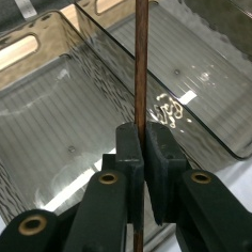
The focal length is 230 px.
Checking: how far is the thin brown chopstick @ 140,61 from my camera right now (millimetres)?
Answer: 91 mm.
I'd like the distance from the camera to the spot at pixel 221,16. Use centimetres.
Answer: 31 cm.
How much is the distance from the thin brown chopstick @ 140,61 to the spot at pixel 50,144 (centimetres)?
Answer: 22 cm.
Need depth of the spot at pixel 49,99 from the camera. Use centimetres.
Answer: 30 cm.
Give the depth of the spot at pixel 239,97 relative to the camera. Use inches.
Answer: 12 in.
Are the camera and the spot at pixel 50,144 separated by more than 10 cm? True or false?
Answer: True.
